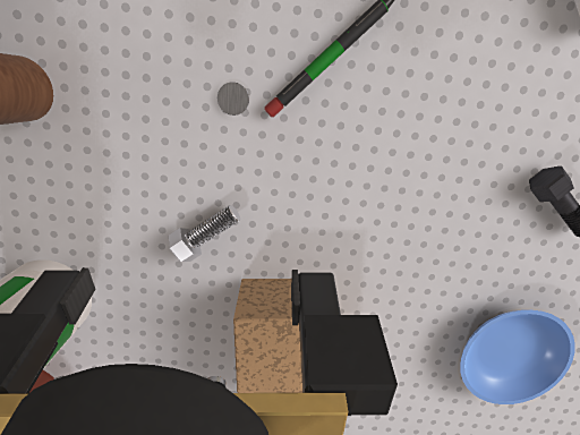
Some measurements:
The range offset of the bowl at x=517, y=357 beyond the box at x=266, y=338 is 6.3 cm.
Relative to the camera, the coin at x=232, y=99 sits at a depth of 21.4 cm.
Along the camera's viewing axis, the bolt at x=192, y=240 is 22.9 cm out.
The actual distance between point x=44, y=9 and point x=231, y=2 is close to 9.9 cm.
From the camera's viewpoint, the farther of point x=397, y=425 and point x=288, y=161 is point x=397, y=425.
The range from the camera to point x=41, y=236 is 24.0 cm.
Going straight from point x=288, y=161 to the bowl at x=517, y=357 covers 22.0 cm.
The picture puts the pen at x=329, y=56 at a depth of 20.3 cm.
